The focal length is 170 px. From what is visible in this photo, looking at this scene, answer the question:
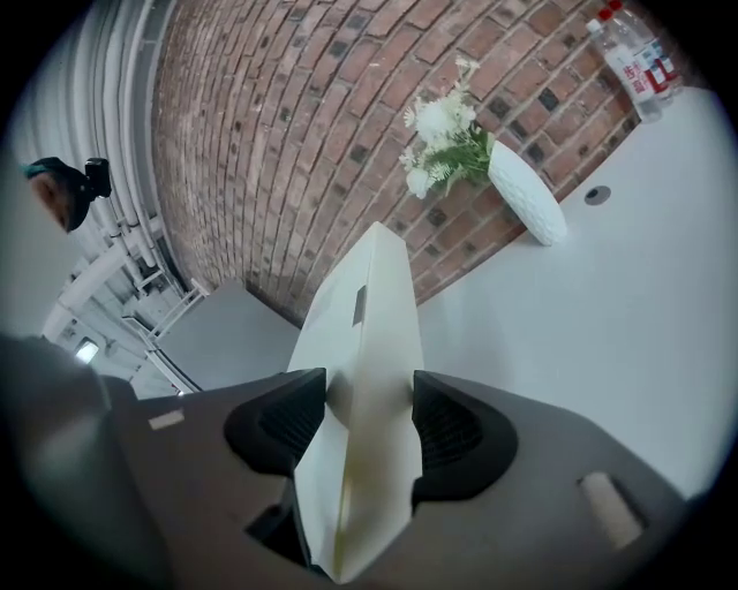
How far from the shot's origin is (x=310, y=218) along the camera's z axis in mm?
488

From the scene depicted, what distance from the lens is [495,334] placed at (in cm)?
26.0

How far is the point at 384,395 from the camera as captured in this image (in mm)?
90

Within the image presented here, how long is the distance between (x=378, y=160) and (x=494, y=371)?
46.4 cm

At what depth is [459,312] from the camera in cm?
38.0

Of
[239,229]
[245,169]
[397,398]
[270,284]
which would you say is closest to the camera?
[397,398]

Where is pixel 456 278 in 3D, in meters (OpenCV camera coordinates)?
(0.247, -0.033, 0.461)

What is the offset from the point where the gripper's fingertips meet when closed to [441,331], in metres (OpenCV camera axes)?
(0.183, 0.048, 0.294)

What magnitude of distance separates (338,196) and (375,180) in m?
0.11

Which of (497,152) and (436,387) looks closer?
(436,387)

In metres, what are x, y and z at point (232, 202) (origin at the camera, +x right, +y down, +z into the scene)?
(-0.534, -0.345, 0.537)

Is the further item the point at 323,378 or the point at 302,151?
the point at 302,151

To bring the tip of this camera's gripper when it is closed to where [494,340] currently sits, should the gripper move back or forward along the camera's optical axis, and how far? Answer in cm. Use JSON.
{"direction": "forward", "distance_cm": 14.9}

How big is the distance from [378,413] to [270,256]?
2.439 ft

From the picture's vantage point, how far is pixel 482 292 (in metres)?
0.35

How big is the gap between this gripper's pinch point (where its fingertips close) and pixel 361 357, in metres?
0.02

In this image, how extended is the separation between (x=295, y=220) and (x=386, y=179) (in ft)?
1.03

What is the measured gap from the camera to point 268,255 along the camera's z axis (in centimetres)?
66.5

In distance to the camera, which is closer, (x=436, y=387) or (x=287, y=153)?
(x=436, y=387)

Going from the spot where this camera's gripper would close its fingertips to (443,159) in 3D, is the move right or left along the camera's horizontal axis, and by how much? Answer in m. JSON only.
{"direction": "right", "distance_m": 0.114}

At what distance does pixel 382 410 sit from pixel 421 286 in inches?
18.37

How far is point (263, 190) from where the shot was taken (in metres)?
0.47

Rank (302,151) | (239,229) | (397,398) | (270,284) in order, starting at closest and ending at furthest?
(397,398) → (302,151) → (239,229) → (270,284)

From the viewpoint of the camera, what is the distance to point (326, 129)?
314 millimetres

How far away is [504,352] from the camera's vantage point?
225 mm

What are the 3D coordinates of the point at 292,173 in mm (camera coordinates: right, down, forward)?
(-212, -324, 408)

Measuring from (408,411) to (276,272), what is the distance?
0.78m
